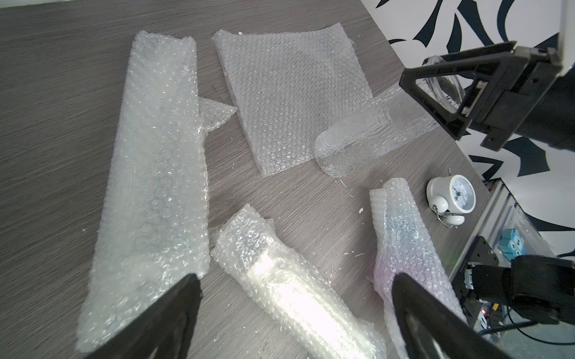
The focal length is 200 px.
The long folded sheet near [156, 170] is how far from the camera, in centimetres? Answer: About 19.6 centimetres.
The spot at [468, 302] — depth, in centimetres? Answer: About 38.7 centimetres.
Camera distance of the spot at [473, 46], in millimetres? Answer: About 487 millimetres.
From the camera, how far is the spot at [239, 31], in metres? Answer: About 0.382 metres.
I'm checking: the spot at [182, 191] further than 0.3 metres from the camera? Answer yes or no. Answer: No.
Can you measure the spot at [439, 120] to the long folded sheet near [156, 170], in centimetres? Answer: About 27.8 centimetres.
